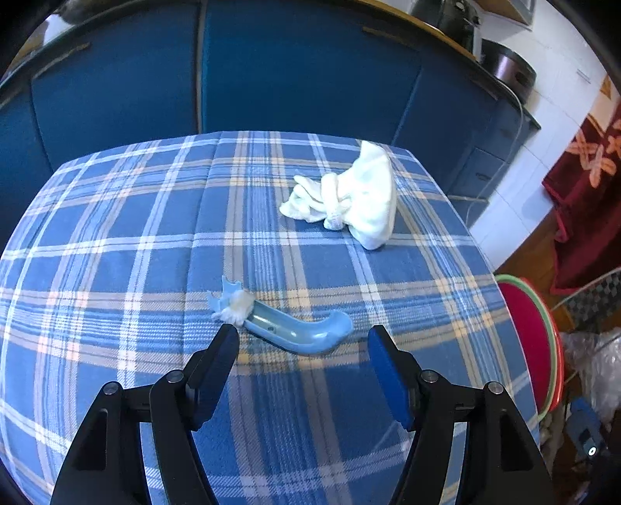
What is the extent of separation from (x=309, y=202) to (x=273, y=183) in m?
0.06

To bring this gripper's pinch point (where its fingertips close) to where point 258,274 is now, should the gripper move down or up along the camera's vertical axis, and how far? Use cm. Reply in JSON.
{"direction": "up", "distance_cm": 2.9}

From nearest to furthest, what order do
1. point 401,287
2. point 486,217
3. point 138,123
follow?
point 401,287 → point 138,123 → point 486,217

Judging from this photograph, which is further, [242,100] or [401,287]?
[242,100]

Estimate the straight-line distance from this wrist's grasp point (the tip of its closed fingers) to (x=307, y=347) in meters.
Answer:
0.01

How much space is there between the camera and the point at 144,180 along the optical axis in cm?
18.4

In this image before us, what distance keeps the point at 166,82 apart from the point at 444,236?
0.48 metres

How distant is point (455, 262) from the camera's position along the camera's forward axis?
184 mm

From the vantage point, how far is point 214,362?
83 mm

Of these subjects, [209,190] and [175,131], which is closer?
[209,190]

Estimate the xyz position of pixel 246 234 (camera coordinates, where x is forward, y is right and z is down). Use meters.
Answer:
(0.164, -0.041, -0.022)

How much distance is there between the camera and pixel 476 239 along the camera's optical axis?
41.24 inches

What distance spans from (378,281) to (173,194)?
0.18 meters

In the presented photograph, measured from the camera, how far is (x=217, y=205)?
0.577ft

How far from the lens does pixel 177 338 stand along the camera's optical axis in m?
0.11

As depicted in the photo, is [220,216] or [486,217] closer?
[220,216]

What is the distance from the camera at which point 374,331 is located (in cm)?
10.7

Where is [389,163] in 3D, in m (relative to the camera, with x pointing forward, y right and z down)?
(0.143, 0.056, -0.068)

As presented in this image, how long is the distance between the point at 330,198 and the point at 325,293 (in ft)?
0.21

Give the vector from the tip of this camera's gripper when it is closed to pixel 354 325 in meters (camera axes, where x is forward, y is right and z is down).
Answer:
(0.007, 0.029, 0.001)

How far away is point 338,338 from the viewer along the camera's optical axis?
0.408 feet

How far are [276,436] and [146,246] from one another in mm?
147

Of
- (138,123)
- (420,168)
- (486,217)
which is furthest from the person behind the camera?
(486,217)

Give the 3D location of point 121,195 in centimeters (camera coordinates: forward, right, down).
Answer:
(16.8, -17.1, -6.5)

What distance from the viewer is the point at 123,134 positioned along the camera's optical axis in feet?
1.01

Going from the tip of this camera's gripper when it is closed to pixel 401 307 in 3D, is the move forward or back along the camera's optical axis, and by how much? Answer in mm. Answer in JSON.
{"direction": "forward", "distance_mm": 19}

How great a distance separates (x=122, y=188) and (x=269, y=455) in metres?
0.25
